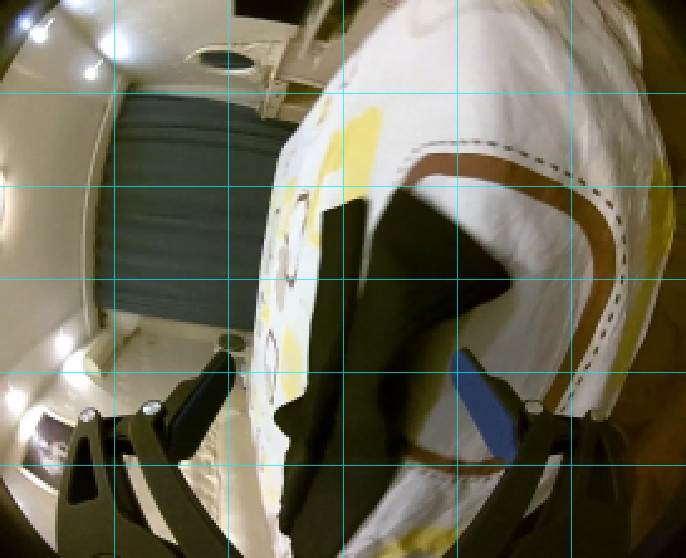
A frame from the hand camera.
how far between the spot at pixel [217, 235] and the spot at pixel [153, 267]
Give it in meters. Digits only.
1.0
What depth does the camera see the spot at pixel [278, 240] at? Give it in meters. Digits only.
0.8
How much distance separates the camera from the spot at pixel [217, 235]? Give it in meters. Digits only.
2.8
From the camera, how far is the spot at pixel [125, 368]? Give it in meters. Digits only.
2.1
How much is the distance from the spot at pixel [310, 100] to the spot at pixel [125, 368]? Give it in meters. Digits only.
3.6
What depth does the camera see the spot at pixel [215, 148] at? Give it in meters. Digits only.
2.6
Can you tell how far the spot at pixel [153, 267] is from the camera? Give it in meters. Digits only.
2.6
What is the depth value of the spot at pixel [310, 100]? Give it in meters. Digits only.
2.3
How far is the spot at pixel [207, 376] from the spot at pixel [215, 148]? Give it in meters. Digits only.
3.3
